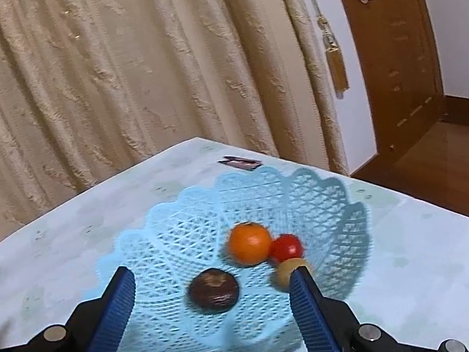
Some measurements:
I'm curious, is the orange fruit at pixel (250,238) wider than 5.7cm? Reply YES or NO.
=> NO
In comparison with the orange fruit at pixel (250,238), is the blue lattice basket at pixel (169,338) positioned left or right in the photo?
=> left
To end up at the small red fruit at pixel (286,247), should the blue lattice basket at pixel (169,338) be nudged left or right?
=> right
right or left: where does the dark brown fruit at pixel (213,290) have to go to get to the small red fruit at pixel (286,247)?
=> right
